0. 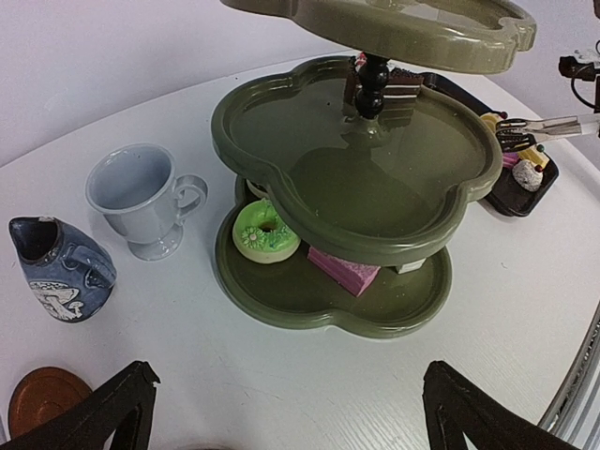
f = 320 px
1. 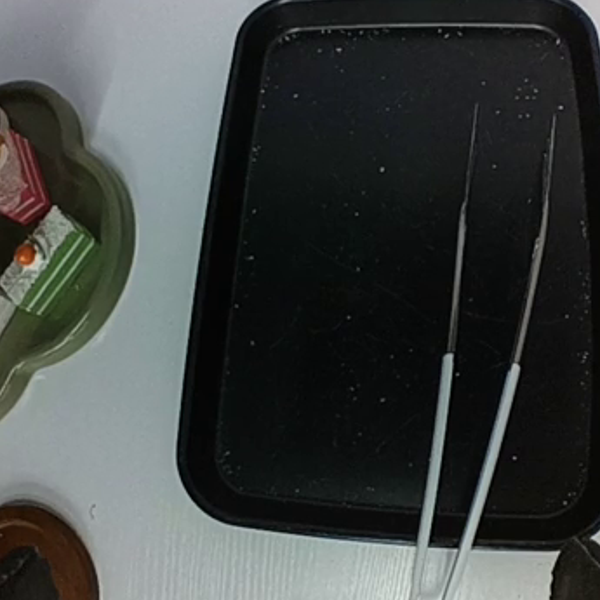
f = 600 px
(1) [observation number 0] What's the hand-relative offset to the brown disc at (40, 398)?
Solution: Left: 9 inches, down: 6 inches and forward: 2 inches.
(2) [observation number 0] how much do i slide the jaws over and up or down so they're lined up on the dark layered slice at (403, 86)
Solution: Right: 4 inches and up: 3 inches.
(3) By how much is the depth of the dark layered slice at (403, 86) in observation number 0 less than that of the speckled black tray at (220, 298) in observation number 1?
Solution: 3 inches.
